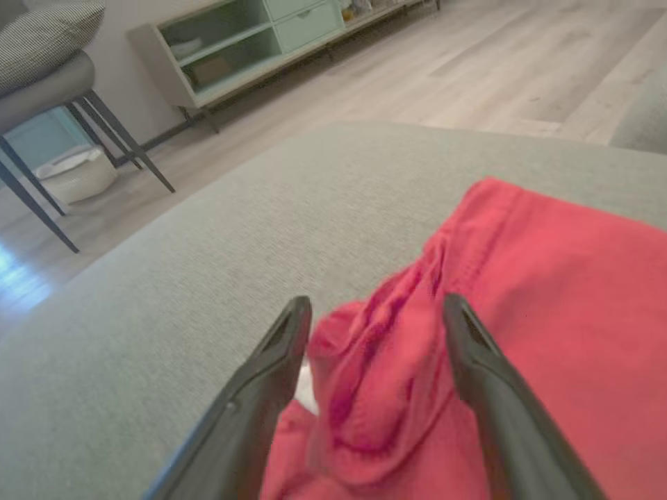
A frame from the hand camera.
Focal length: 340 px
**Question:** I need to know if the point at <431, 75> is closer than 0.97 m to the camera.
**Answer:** no

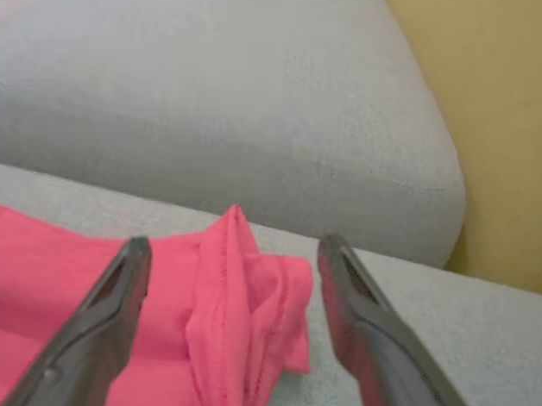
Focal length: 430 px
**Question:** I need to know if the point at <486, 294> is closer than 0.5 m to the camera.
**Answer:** yes

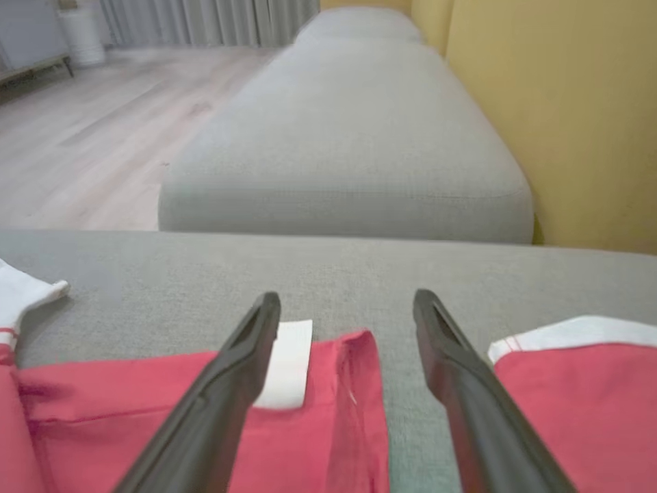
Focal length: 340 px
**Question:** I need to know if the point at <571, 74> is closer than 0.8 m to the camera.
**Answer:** yes

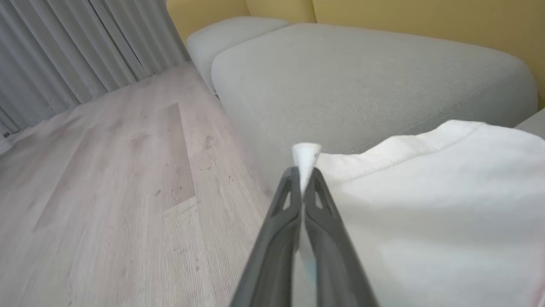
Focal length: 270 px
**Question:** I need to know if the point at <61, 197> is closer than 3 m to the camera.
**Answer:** yes

